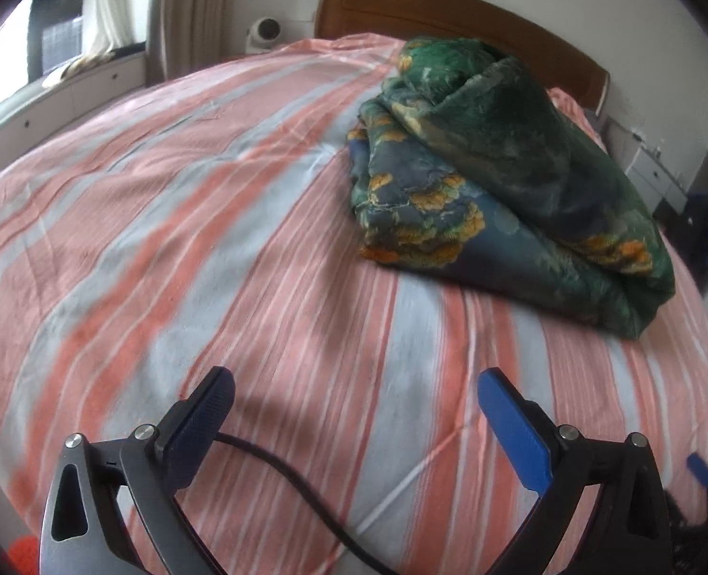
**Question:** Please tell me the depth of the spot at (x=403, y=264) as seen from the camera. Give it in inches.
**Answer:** About 7 inches

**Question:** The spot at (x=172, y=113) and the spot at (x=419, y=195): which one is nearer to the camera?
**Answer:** The spot at (x=419, y=195)

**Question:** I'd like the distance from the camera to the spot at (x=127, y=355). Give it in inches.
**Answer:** About 4 inches

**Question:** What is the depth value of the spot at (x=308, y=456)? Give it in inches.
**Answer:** About 4 inches

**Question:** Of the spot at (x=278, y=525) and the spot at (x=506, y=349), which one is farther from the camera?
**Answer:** The spot at (x=506, y=349)

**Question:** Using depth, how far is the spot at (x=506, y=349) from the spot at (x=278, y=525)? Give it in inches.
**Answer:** About 6 inches

